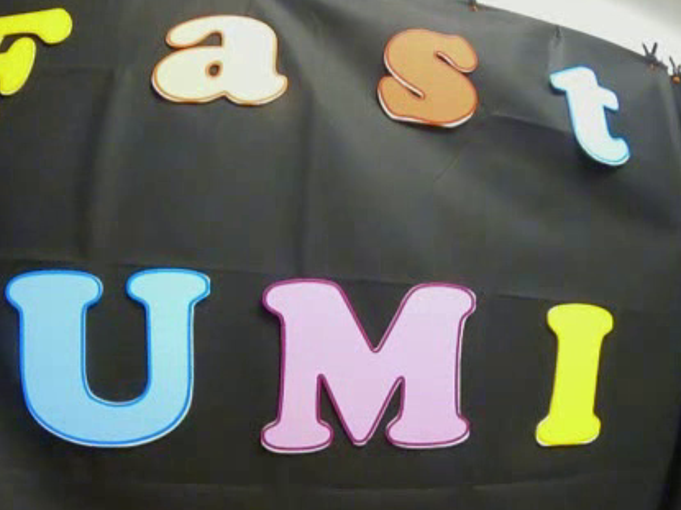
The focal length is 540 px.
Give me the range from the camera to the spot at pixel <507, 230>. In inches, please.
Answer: 35.6 in
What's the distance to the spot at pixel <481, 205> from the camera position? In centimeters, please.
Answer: 90.5 cm
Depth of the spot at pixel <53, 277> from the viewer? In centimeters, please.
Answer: 72.8 cm
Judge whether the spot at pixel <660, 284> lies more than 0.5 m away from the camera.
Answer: Yes
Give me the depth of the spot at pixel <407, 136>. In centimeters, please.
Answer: 90.8 cm
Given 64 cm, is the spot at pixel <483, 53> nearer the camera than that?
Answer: No
